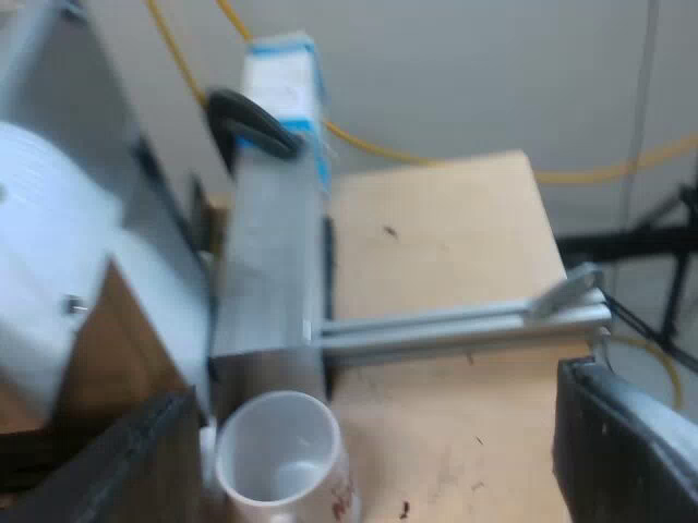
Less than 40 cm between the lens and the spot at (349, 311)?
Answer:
no
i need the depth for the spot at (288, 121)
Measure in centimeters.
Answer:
69.0 cm
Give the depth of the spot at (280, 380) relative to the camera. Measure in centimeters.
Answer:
52.3 cm
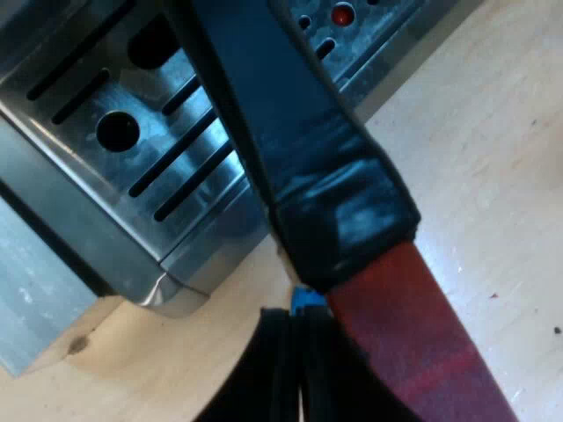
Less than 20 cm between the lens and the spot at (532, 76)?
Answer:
no
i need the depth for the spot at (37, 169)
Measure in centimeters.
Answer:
23.4 cm
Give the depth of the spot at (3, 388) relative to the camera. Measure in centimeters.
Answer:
27.7 cm
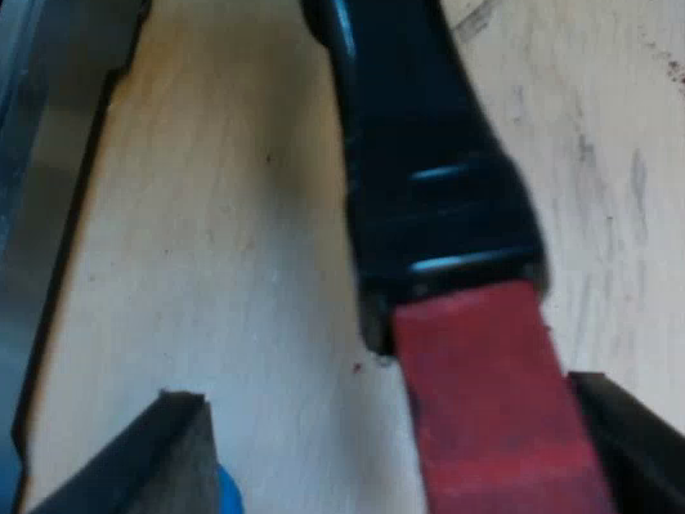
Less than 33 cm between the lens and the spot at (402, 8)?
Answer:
yes
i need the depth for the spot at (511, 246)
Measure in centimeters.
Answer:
9.7 cm
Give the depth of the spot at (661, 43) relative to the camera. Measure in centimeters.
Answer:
34.3 cm
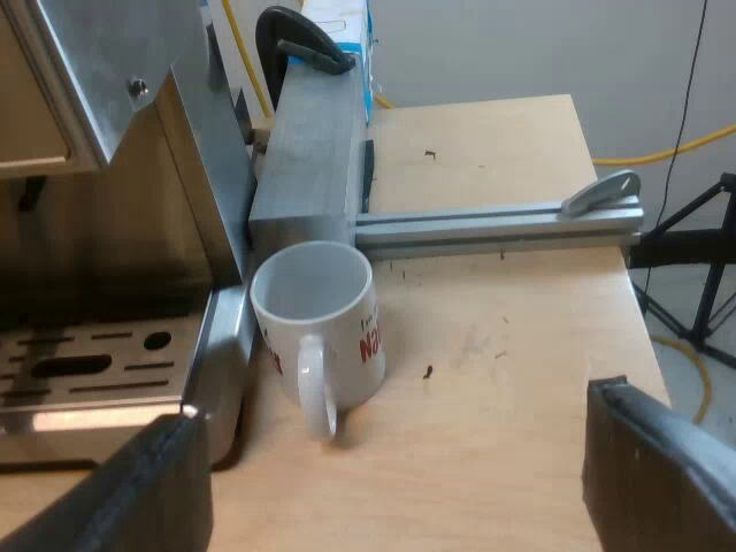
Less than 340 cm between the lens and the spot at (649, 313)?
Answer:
yes
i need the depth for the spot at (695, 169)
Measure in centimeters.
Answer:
143.5 cm
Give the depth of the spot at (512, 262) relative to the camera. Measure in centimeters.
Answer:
59.6 cm
